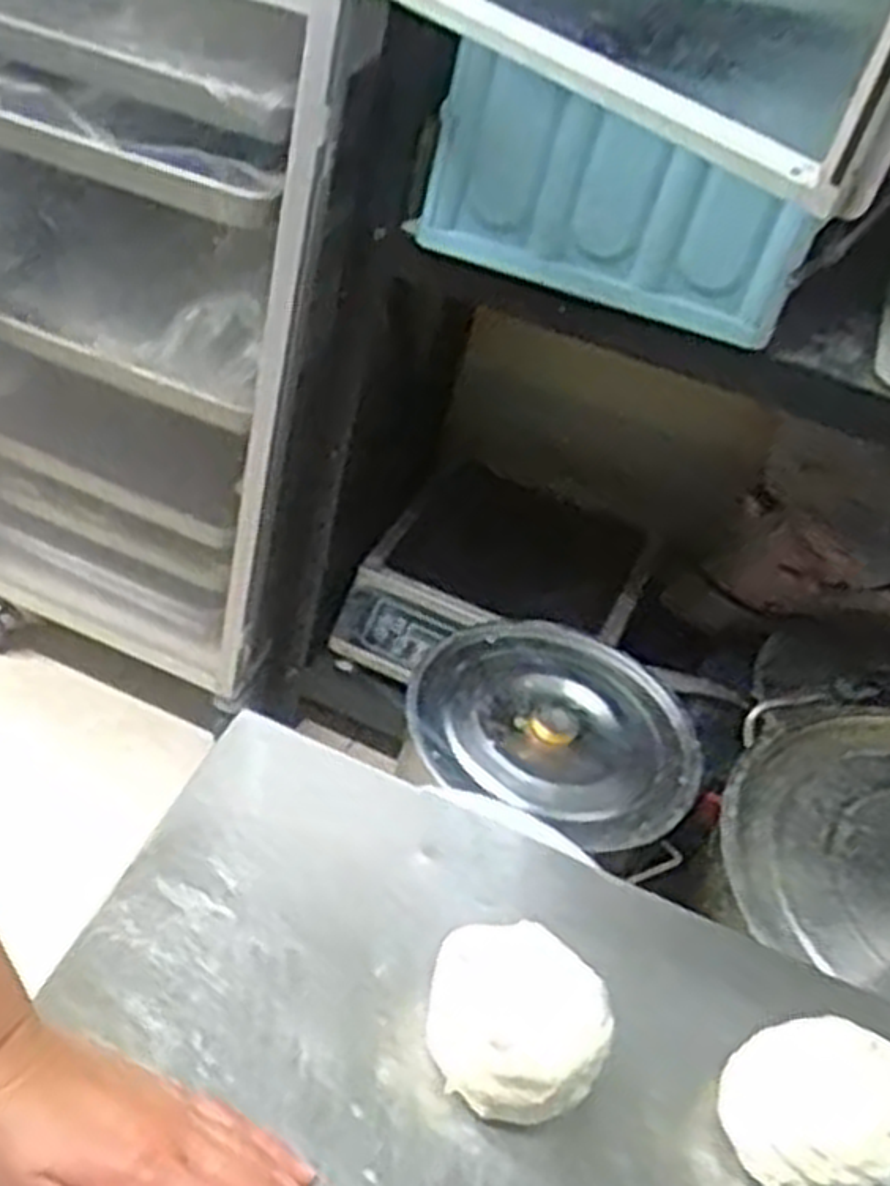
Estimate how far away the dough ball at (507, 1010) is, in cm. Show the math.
Endpoints: (523, 919), (522, 1126)
True size ≈ 9.0 cm
Size in pixels = √((523 - 522)² + (1126 - 919)²) = 207 px
Focal length ≈ 1200 px
Depth = focal length · true size / size in pixels = 1200 · 9.0 / 207 = 52.2 cm
